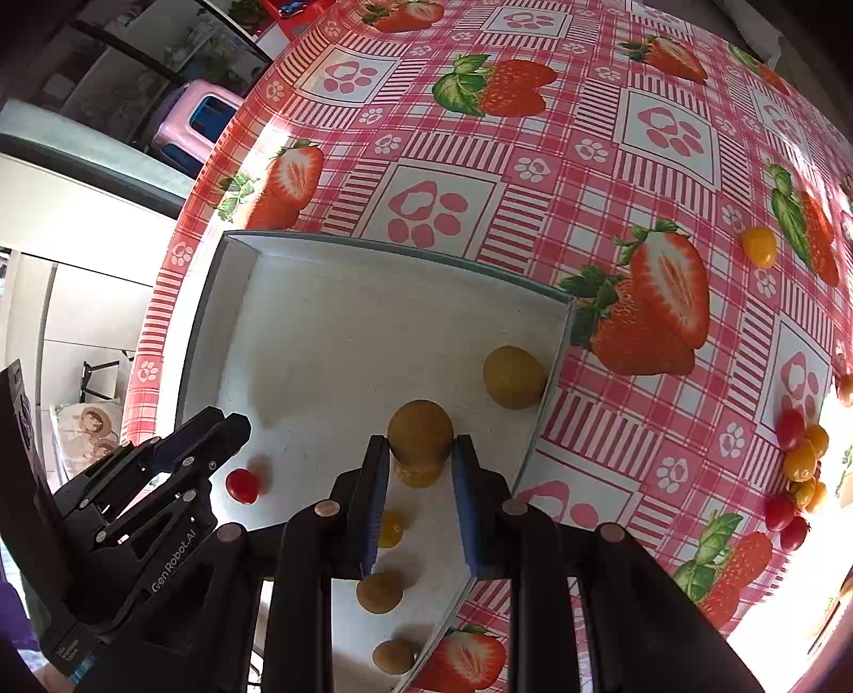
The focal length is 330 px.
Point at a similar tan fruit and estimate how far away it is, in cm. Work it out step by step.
Location: (514, 377)
Opposite edges: (503, 408), (523, 349)
Apparent size = sqrt((523 - 503)^2 + (408 - 349)^2) = 62 px
True size ≈ 2.6 cm
Depth = focal length * true size / apparent size = 330 * 2.6 / 62 = 13.8 cm
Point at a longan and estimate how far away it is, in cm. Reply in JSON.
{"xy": [419, 429], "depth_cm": 11.4}
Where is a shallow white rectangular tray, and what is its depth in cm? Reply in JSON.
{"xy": [299, 331], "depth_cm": 18.5}
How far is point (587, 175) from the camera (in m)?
0.141
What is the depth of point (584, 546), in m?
0.065
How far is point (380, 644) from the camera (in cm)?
15.1
